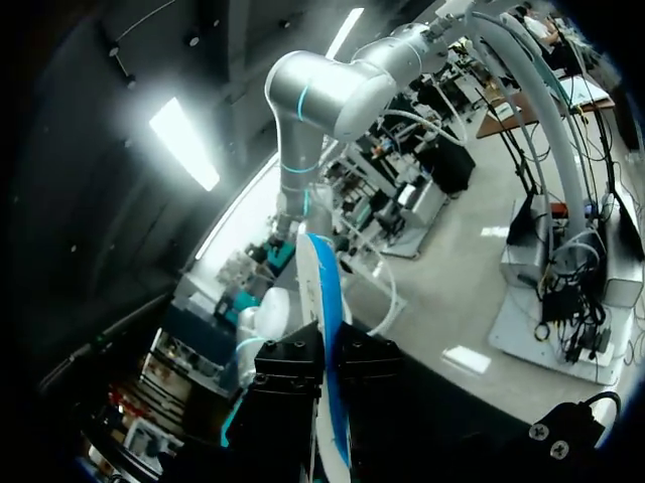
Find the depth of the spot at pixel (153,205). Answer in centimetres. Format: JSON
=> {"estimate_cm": 263.5}
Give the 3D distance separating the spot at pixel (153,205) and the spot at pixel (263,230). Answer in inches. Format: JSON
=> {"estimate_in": 109.9}
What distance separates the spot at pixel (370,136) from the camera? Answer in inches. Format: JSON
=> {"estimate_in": 80.9}
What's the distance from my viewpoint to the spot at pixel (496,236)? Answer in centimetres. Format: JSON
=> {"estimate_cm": 113.2}
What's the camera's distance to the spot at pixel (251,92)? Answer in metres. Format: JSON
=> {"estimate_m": 2.625}
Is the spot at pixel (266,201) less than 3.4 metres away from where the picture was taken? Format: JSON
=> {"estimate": false}
